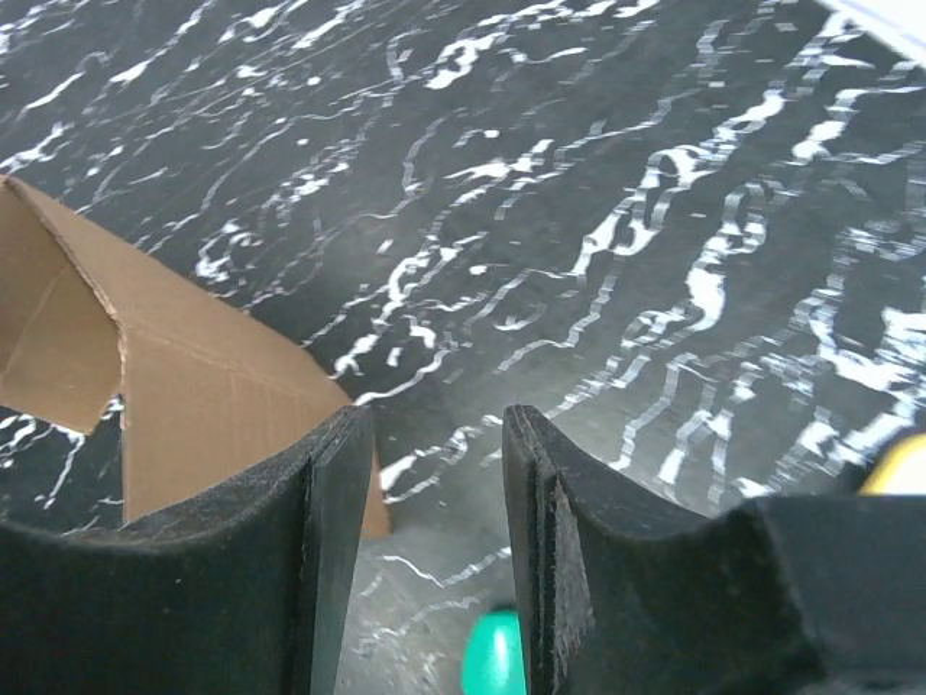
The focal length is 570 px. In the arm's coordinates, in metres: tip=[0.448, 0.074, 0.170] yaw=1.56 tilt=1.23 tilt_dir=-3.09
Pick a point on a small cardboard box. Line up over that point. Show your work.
Small cardboard box: at (210, 391)
Going straight down, the gripper lands at: (498, 483)
Gap right in the picture ~ -0.081 m
Gap up in the picture ~ 0.019 m
Picture right, in the arm's axes = (cos(yaw), sin(yaw)) = (cos(1.56), sin(1.56)) = (0.011, 1.000)
Picture up, in the arm's axes = (-sin(yaw), cos(yaw)) = (-1.000, 0.011)
Move = gap right * picture right + gap up * picture up = -0.081 * (0.011, 1.000) + 0.019 * (-1.000, 0.011) = (-0.020, -0.081) m
Goal = tip + move = (0.448, 0.074) + (-0.020, -0.081) = (0.428, -0.007) m
Length of the move = sqrt((-0.020)**2 + (-0.081)**2) = 0.083 m
Lined up before moving (within 0.02 m)? 0.083 >= 0.02, so no
